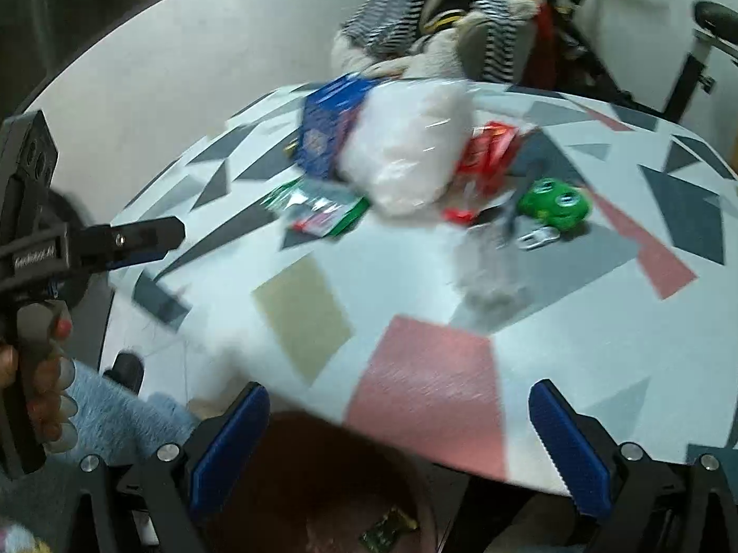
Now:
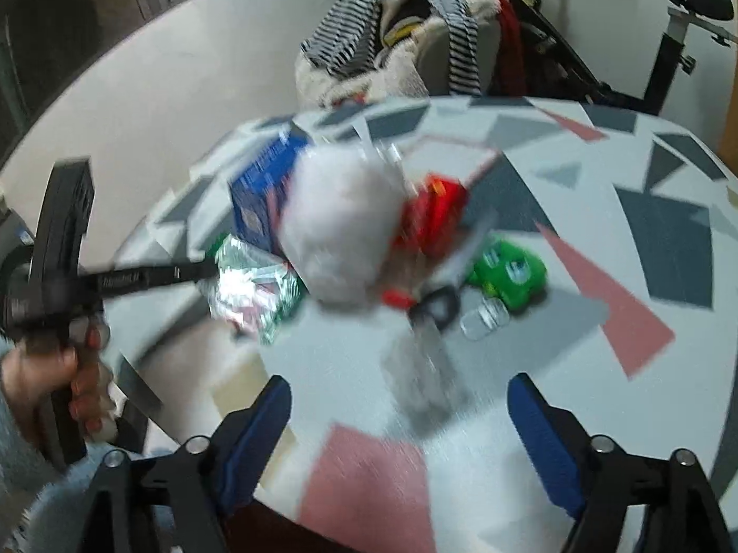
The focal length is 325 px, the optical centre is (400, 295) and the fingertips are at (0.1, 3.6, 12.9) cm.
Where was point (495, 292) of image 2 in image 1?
[547, 216]
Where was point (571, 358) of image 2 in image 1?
[612, 275]
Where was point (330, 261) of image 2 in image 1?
[403, 170]
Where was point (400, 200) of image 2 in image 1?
[467, 134]
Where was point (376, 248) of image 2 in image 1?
[445, 166]
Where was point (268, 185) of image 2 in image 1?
[344, 104]
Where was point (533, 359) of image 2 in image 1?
[580, 272]
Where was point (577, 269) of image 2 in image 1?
[612, 216]
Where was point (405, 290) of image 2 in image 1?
[465, 210]
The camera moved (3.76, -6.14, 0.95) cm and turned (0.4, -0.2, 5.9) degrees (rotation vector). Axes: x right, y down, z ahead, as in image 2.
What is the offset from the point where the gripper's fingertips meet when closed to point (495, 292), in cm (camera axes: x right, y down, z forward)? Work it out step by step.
Same point in image 1: (547, 216)
Lens distortion: too large to triangulate
Depth by eye ~ 19.7 cm
Right of the camera = (x - centre x) * depth / focal length = (495 - 400) * 19.7 / 325 = 5.8 cm
Down from the camera = (y - centre y) * depth / focal length = (292 - 295) * 19.7 / 325 = -0.2 cm
From the fingertips = (right, down, depth) - fingertips = (5.8, -0.2, 19.7) - (0.1, 3.6, 12.9) = (5.7, -3.8, 6.8) cm
Between the fingers? no
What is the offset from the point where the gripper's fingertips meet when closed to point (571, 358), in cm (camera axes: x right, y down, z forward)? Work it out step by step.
Same point in image 1: (612, 275)
Lens distortion: too large to triangulate
Depth by eye ~ 16.7 cm
Right of the camera ~ 9.9 cm
Down from the camera ~ 3.7 cm
From the fingertips = (right, down, depth) - fingertips = (9.9, 3.7, 16.7) - (0.1, 3.6, 12.9) = (9.8, 0.1, 3.8) cm
Between the fingers? no
